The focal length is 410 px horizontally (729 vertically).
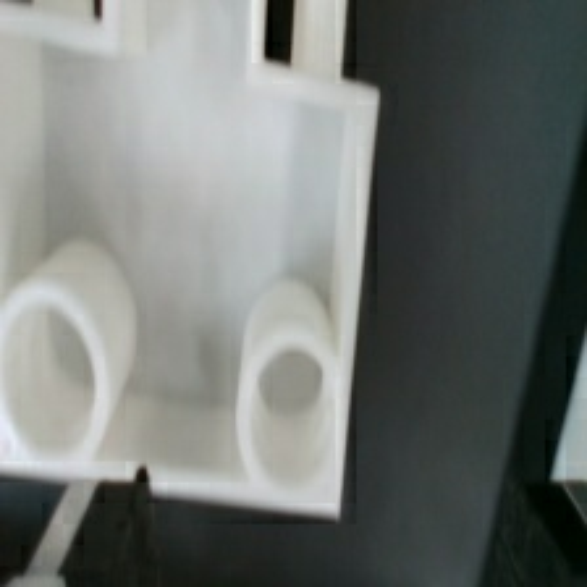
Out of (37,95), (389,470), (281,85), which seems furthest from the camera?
(389,470)

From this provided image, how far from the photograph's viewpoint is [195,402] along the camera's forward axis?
0.147 m

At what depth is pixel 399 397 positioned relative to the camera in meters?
0.156

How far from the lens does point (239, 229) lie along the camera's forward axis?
0.460ft

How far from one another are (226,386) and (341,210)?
0.054 meters

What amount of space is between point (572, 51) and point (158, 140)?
0.139 meters

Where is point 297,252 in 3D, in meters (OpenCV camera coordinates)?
(0.000, -0.007, 0.142)

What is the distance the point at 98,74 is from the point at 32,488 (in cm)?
9.0

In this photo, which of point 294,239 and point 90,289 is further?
point 294,239

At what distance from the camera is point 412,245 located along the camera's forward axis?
14.6cm

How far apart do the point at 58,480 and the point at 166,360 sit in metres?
0.049

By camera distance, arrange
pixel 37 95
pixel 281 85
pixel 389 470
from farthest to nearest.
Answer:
pixel 389 470, pixel 37 95, pixel 281 85

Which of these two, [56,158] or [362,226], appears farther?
[56,158]

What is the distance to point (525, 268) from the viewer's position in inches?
5.92

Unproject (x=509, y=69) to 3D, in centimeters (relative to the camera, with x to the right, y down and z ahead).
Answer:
(7.1, -4.1, 13.9)

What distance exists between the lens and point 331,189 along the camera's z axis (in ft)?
0.457

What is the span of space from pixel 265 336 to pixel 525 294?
9.8cm

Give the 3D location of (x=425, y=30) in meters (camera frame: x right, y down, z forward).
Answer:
(0.042, -0.047, 0.135)

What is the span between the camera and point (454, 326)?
0.500ft

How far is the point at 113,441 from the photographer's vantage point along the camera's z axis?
0.128 meters

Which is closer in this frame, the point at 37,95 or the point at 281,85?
the point at 281,85

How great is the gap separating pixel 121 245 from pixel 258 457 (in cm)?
6.1

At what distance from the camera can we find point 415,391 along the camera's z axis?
6.13 inches
